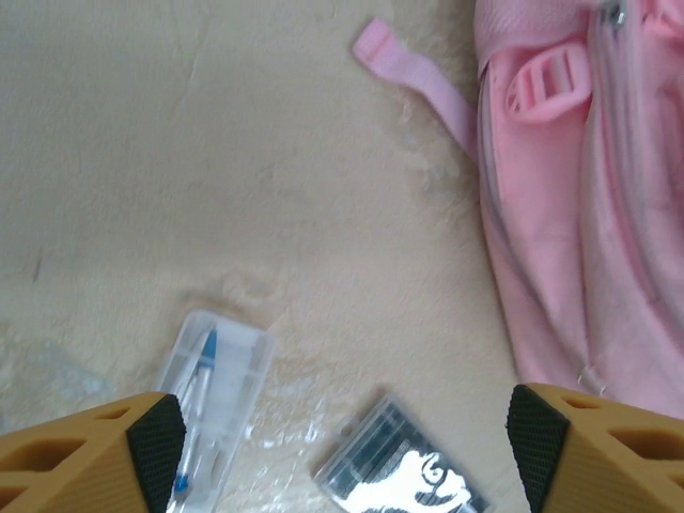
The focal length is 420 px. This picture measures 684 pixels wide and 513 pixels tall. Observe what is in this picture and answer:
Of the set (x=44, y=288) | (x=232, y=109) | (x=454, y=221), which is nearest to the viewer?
(x=44, y=288)

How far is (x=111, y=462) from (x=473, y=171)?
23.1 cm

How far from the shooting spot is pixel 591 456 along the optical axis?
0.065 meters

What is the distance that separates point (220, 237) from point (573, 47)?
190mm

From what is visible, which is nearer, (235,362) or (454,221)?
(235,362)

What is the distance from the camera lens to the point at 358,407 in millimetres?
214

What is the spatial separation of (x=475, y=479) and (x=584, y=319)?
111 millimetres

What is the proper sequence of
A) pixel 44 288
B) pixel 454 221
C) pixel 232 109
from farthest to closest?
pixel 454 221 → pixel 232 109 → pixel 44 288

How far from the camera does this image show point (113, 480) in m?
0.069

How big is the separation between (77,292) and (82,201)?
0.131ft

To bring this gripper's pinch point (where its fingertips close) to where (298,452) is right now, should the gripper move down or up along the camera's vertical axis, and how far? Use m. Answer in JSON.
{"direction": "down", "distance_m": 0.063}

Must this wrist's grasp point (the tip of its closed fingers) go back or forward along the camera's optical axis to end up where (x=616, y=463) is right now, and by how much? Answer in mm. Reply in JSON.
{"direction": "back", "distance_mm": 34}

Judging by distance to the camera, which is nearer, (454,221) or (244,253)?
(244,253)

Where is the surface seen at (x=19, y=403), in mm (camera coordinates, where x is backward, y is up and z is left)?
(-169, -61, 130)

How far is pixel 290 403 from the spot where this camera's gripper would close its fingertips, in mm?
118

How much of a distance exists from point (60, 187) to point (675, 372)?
26.8 cm

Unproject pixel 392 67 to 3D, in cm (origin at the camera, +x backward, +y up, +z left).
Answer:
(-23.5, 10.5, -3.1)

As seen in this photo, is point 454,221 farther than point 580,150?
Yes

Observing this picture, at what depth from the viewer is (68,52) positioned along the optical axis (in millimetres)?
184

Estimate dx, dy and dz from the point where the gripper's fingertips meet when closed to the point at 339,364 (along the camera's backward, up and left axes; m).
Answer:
(-0.119, -0.022, 0.000)

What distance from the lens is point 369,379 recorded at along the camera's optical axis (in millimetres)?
217

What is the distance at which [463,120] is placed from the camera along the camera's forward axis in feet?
0.798

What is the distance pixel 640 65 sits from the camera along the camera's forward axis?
0.629 feet

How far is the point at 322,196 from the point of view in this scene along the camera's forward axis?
0.710 ft

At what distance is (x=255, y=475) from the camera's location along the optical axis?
195 mm

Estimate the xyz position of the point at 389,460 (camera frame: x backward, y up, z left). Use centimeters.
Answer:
(-20.9, -10.4, -2.6)

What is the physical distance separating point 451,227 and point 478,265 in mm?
28
